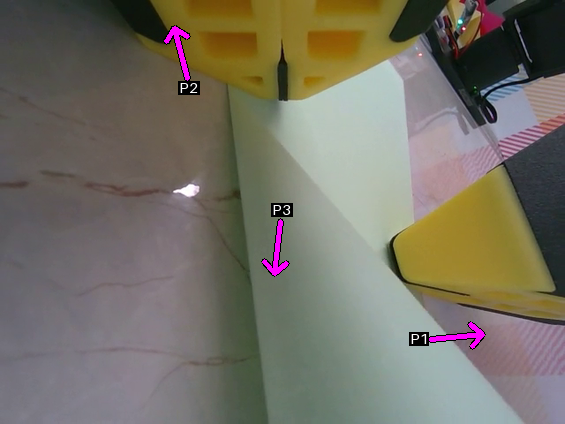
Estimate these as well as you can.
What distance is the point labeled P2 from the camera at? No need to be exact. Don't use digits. six centimetres
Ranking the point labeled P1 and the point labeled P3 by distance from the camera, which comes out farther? the point labeled P1
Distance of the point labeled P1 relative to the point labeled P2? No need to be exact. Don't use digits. nineteen centimetres
